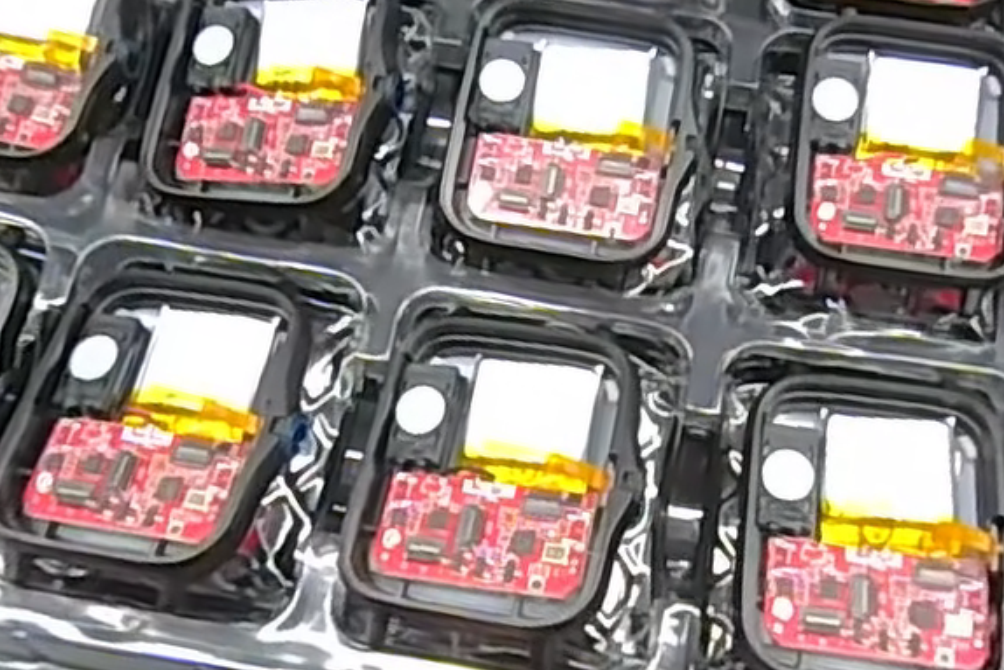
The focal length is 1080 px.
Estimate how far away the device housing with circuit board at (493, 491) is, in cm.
15.4
